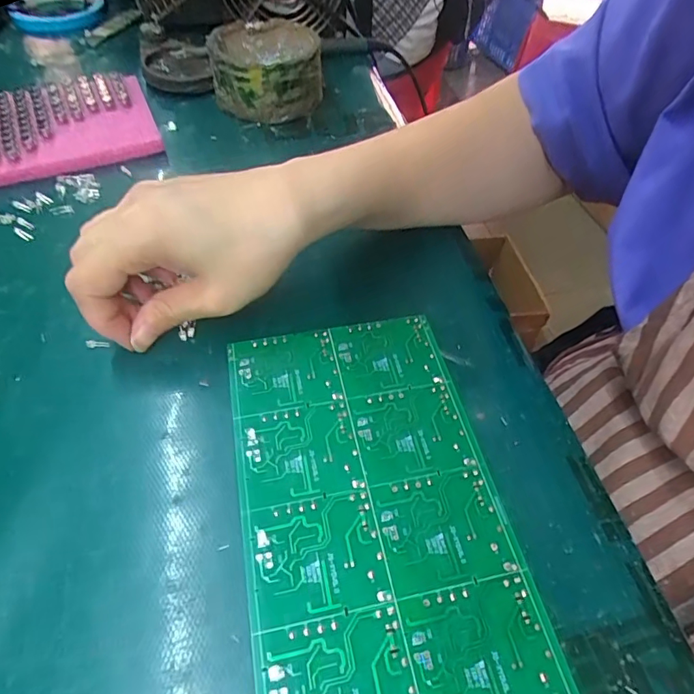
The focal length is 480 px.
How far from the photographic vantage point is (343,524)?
19.6cm

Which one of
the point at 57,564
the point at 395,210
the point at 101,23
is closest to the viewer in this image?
the point at 57,564

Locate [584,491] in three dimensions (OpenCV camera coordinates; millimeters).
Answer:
(109, 66, 215)

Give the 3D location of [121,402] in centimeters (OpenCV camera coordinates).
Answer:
(-11.2, 2.8, 24.1)

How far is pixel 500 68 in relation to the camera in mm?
2006

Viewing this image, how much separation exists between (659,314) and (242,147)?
31.8 centimetres

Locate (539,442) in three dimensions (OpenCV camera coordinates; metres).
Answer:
(0.094, 0.047, 0.230)

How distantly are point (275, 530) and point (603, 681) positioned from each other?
134 mm

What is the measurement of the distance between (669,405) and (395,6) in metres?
0.914

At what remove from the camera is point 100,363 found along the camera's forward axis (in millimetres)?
255

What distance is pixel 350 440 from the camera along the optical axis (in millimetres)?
221

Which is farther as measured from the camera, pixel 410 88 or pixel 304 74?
pixel 410 88

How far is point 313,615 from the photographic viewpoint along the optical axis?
0.174 m

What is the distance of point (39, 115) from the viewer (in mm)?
365

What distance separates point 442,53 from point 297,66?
808 millimetres

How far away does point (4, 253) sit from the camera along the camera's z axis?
0.999ft

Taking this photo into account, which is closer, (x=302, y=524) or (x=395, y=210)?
(x=302, y=524)

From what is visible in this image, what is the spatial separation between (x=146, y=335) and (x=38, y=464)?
0.256 feet

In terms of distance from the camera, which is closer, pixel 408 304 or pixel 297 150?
pixel 408 304

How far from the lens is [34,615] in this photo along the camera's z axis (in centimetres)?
17.8

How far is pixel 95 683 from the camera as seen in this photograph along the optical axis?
6.50 inches

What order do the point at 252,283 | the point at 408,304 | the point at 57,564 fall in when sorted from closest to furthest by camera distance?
the point at 57,564, the point at 252,283, the point at 408,304
